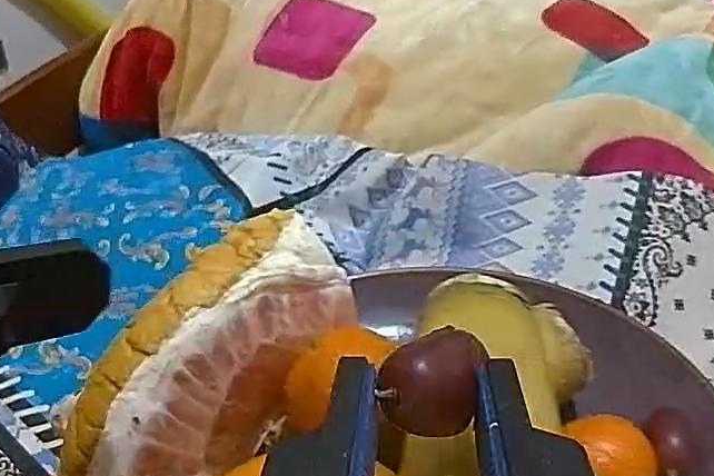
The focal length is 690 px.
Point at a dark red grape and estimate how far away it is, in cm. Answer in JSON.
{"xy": [422, 384], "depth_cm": 11.7}
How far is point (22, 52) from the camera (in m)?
1.221
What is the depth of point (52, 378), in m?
0.238
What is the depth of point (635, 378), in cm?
23.0
